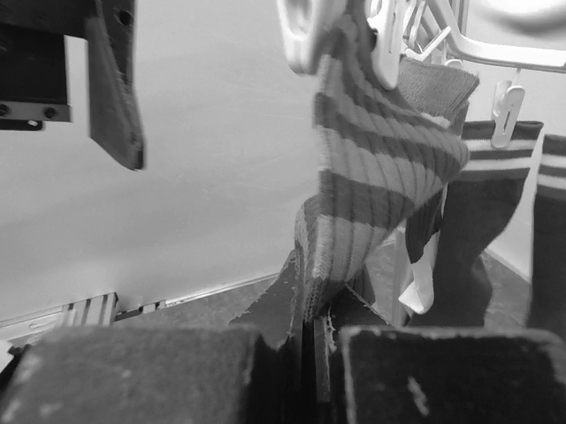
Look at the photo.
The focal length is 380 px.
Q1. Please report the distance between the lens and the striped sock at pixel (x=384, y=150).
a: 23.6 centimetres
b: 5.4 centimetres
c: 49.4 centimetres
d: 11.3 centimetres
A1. d: 11.3 centimetres

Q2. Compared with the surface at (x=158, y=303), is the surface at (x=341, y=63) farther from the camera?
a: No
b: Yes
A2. a: No

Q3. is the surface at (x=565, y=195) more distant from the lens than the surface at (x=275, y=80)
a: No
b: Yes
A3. a: No

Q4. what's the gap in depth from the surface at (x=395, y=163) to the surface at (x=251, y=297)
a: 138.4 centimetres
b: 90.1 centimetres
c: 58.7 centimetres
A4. c: 58.7 centimetres

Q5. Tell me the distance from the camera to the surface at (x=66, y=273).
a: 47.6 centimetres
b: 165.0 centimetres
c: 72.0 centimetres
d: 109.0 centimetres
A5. c: 72.0 centimetres

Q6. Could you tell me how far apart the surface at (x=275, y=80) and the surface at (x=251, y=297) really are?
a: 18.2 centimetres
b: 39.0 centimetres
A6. b: 39.0 centimetres

